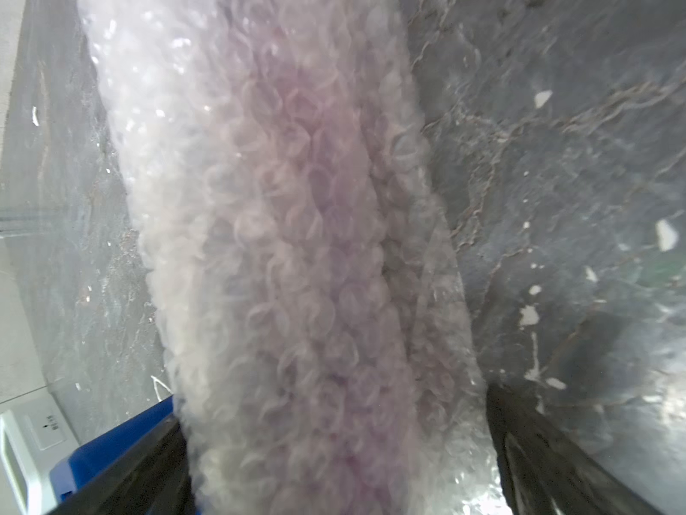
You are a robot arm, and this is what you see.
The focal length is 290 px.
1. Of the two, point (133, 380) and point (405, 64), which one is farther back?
Point (133, 380) is farther.
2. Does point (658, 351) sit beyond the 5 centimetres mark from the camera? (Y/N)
Y.
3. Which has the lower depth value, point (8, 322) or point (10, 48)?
Point (10, 48) is in front.
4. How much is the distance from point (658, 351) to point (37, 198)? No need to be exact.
Straight line: 52 centimetres.
